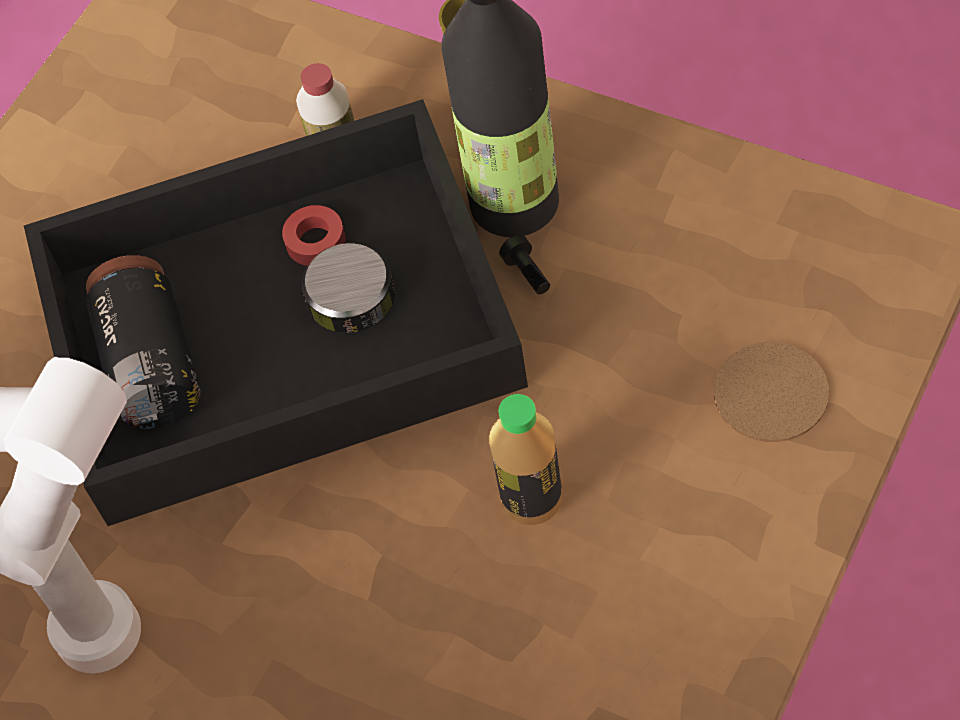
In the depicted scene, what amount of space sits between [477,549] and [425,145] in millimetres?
404

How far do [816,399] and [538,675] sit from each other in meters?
0.356

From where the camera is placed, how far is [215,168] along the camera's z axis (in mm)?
1767

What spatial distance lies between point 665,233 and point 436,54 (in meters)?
0.331

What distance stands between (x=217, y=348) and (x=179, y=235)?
14.1 centimetres

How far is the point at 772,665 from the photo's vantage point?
1528mm

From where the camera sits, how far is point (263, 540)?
163.7 cm

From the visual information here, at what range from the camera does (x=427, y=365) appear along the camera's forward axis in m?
1.627

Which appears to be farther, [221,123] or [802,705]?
[802,705]

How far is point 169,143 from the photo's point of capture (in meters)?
1.887

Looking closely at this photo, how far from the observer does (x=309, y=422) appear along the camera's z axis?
162.5 centimetres

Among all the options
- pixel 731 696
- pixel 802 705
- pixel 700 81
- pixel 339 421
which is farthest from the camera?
pixel 700 81

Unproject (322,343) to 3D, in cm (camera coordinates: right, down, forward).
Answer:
(-14.8, -1.6, 173.6)

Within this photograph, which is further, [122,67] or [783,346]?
[122,67]

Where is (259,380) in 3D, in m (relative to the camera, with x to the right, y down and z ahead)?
(-0.206, 0.019, 1.722)

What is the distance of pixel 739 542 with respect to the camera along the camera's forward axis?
158.9cm

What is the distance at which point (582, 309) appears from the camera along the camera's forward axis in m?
1.730
